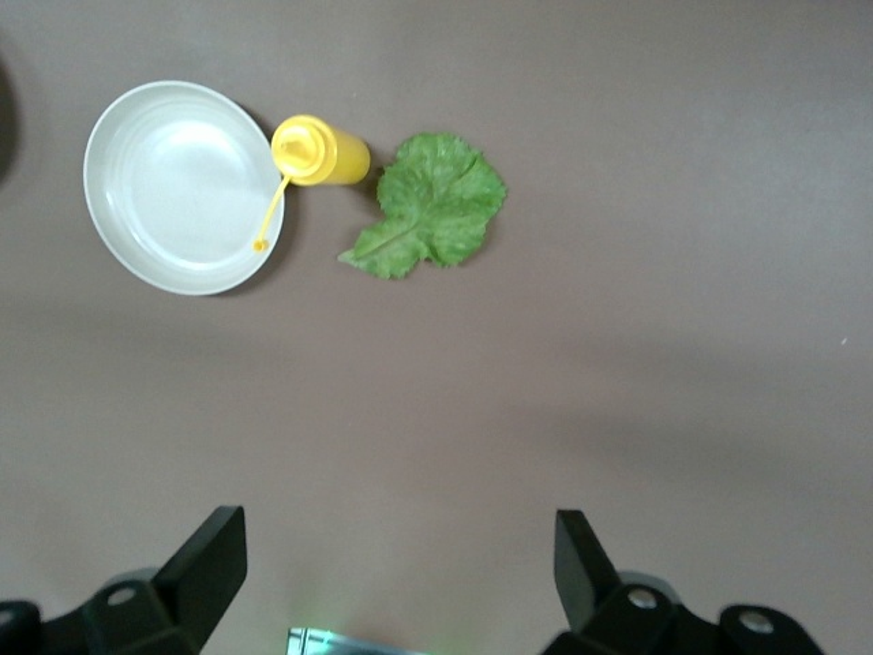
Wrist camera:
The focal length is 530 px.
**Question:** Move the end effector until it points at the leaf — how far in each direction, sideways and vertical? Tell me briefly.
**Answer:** 2cm to the right and 15cm up should do it.

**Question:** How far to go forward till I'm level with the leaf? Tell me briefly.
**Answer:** 35cm in the pointing direction.

